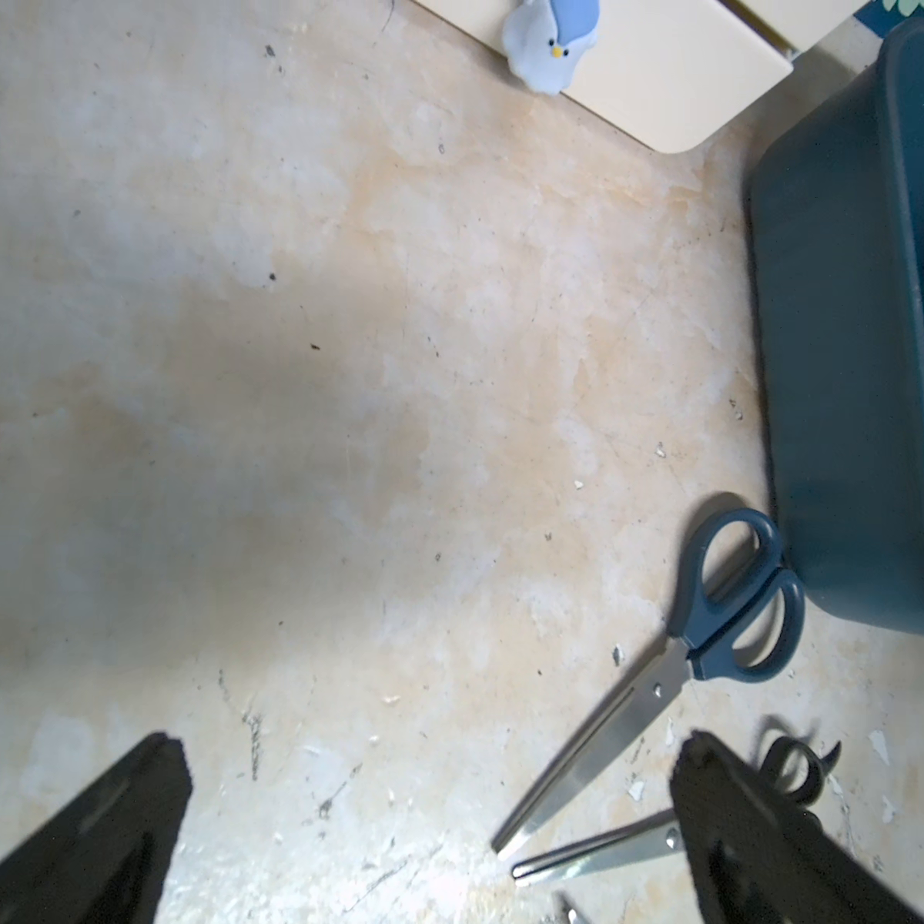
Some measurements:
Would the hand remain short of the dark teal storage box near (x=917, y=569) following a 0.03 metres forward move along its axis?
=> yes
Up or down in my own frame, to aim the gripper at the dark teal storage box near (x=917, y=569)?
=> down
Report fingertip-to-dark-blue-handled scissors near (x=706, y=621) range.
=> about 0.149 metres
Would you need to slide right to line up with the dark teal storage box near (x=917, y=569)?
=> yes
